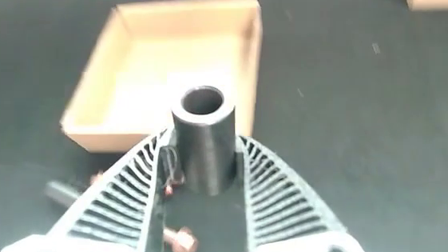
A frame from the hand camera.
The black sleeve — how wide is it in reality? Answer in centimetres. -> 1.9
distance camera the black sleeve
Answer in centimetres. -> 10.2
